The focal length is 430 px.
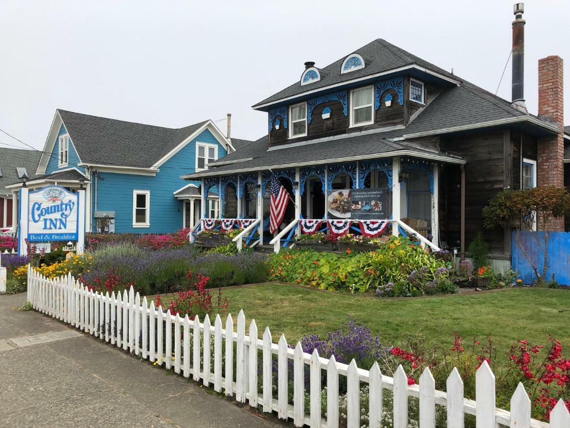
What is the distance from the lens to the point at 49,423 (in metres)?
3.97

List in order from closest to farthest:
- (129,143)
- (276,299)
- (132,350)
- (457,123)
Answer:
1. (132,350)
2. (276,299)
3. (457,123)
4. (129,143)

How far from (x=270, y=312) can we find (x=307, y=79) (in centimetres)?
1382

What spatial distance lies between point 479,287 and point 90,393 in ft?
32.7

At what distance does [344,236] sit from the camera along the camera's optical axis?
13023 millimetres

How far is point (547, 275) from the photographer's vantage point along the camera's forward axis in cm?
1184

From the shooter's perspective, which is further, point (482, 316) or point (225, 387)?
point (482, 316)

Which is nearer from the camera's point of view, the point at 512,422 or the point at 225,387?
the point at 512,422

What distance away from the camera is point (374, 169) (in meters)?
13.2

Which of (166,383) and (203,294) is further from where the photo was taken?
(203,294)

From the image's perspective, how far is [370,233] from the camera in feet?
42.1

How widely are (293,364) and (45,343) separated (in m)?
4.54

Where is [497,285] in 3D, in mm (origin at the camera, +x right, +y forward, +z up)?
(5760, 11719, -1924)

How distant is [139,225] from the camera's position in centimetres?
2561

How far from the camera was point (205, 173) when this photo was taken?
19516 mm

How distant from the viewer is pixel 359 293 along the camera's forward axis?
33.5ft

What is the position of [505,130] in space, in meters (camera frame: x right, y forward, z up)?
(6.49, 12.74, 2.46)

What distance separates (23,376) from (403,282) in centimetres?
760

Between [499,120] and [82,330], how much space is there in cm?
1170

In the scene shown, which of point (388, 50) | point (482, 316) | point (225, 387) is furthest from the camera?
point (388, 50)

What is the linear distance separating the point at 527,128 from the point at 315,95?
26.9 feet

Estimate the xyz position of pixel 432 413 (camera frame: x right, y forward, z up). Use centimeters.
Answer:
(100, 293, -135)

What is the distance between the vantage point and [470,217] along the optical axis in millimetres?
13594
